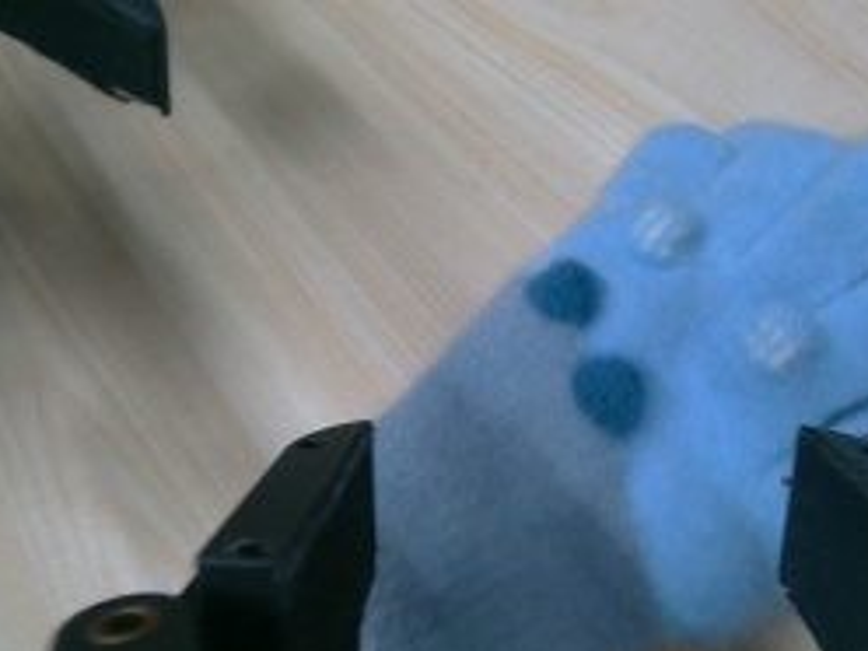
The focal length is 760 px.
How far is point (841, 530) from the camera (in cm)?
8.5
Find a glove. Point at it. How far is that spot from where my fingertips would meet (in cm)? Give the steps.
Where the fingertips would meet: pixel (566, 464), depth ≈ 11.2 cm
Glove: pixel (712, 456), depth ≈ 13.4 cm
Forward = object depth − fingertip depth = 13.4 − 11.2 = 2.2 cm
Right of the fingertips ≈ 2.7 cm
Down from the fingertips ≈ 0.0 cm
Straight-line distance = √(forward² + right² + down²) = √(2.2² + 2.7² + 0.0²) = 3.5 cm
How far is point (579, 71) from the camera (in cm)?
18.2
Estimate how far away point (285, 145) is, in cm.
19.9
